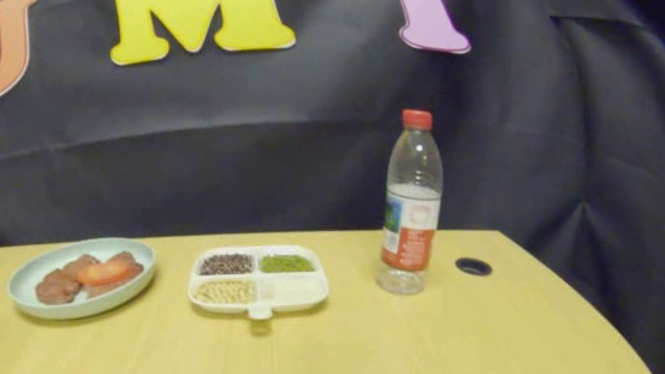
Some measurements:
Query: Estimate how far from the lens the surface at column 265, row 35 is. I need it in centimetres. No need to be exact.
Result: 71 centimetres
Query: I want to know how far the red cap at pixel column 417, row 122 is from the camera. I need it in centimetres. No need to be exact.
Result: 43 centimetres
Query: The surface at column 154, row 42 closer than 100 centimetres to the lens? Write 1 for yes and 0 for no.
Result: 1
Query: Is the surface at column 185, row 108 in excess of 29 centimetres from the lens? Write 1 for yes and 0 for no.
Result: 1
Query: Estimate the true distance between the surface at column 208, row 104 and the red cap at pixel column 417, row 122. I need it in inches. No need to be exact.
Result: 17 inches
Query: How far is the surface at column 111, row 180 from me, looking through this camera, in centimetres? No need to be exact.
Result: 66 centimetres
